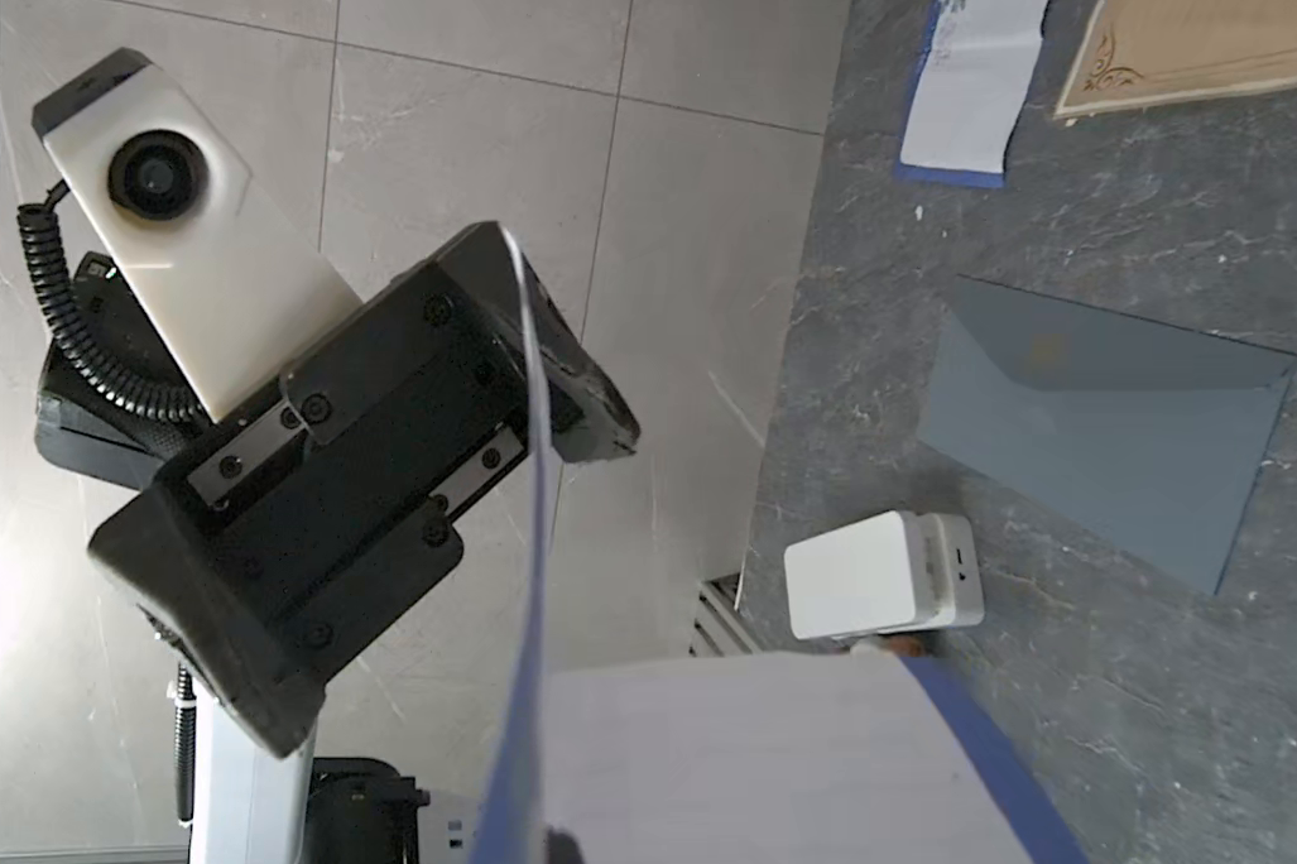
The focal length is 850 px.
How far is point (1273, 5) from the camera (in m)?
0.385
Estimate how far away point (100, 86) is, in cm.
18.8
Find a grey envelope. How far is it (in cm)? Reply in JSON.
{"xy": [1113, 412], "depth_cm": 45.3}
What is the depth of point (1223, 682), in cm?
39.4
